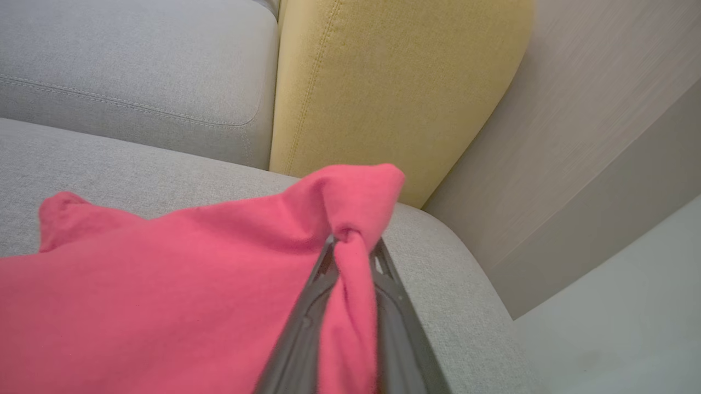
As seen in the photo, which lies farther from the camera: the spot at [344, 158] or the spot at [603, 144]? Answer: The spot at [344, 158]
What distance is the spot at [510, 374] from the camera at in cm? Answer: 23.5 centimeters
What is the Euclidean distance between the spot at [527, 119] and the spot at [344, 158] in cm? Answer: 27.7 centimeters
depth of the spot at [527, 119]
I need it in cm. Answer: 39.1 centimeters
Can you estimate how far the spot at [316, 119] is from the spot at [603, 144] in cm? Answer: 35.5 centimeters
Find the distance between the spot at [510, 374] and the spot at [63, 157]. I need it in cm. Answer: 43.1 centimeters
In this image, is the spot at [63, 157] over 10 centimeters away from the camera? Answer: Yes
